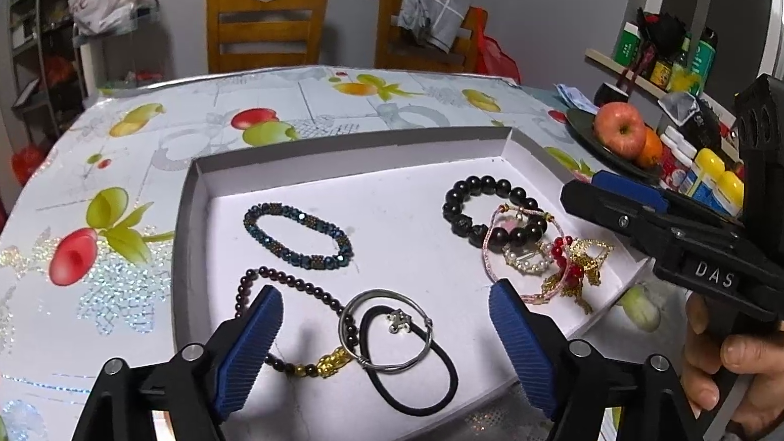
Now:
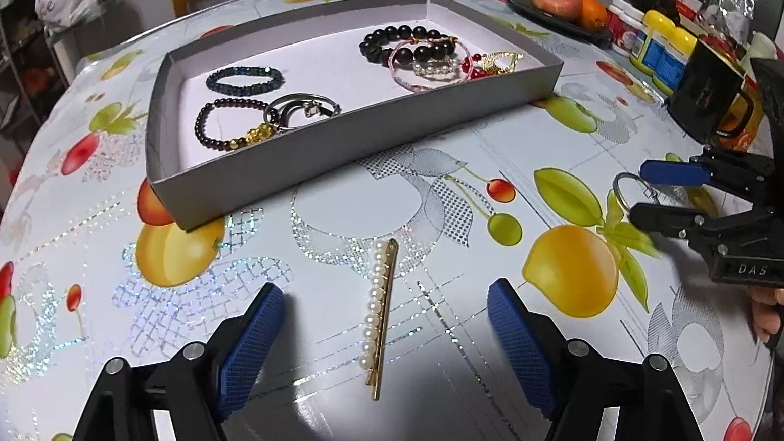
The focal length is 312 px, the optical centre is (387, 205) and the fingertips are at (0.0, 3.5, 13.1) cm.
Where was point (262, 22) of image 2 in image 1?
[323, 143]
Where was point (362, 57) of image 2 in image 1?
[445, 224]
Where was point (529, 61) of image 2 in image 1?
[622, 257]
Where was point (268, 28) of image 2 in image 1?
[329, 152]
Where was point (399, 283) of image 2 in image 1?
out of view
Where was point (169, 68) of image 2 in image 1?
[194, 183]
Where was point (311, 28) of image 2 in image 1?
[380, 159]
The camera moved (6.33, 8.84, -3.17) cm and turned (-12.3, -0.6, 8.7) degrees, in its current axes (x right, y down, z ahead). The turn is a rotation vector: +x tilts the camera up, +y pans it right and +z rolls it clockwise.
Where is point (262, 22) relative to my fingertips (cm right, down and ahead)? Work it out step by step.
Match in image 1: (323, 143)
Lens distortion: too large to triangulate
Estimated depth: about 23.9 cm
Right of the camera: about -11.8 cm
Down from the camera: about -17.2 cm
Offset = (right, down, depth) - fingertips = (-11.8, -17.2, 23.9) - (0.0, 3.5, 13.1) = (-11.8, -20.7, 10.8) cm
Between the fingers? no
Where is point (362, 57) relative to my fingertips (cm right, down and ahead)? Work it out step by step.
Match in image 1: (445, 224)
Lens distortion: too large to triangulate
Estimated depth: about 25.1 cm
Right of the camera: about -2.2 cm
Down from the camera: about -13.0 cm
Offset = (right, down, depth) - fingertips = (-2.2, -13.0, 25.1) - (0.0, 3.5, 13.1) = (-2.2, -16.5, 12.0) cm
Between the fingers? no
